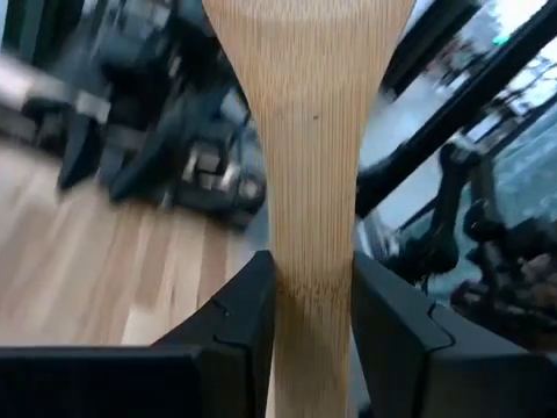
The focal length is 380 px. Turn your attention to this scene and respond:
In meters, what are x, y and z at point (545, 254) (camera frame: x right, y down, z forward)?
(0.435, 0.074, 0.604)

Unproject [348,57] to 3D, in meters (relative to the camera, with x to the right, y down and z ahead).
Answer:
(0.017, -0.038, 0.093)

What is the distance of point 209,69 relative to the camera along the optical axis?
14.29 inches

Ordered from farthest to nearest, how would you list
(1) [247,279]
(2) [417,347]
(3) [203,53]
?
(3) [203,53] > (1) [247,279] > (2) [417,347]

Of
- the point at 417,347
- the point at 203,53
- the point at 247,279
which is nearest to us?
the point at 417,347

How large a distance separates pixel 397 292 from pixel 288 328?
3.7 cm

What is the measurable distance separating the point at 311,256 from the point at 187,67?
1.015 feet

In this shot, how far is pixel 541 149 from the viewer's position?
211.9 cm

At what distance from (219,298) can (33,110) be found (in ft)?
1.167

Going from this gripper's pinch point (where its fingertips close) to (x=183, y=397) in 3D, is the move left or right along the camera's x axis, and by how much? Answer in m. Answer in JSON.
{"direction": "left", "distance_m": 0.019}

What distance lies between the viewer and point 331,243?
0.329ft

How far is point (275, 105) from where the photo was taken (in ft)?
0.318

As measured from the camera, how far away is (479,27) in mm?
4776

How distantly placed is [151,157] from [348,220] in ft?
0.865

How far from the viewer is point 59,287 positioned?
1.493ft

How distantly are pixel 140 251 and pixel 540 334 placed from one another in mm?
634

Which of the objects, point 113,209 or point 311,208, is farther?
point 113,209

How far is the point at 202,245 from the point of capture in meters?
0.631

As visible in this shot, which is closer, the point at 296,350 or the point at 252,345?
the point at 252,345

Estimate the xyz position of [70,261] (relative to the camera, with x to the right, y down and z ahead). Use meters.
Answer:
(-0.270, 0.068, 0.484)

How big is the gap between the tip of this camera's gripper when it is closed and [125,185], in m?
0.246

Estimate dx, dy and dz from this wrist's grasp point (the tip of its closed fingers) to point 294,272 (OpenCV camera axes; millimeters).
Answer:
(-6, -3, -7)

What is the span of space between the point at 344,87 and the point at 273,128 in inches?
0.80

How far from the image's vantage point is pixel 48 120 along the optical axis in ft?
1.144

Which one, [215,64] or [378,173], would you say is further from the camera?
[378,173]

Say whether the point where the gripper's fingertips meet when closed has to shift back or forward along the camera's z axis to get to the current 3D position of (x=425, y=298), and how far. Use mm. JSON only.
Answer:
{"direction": "back", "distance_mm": 33}

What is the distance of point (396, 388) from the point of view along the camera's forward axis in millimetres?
72
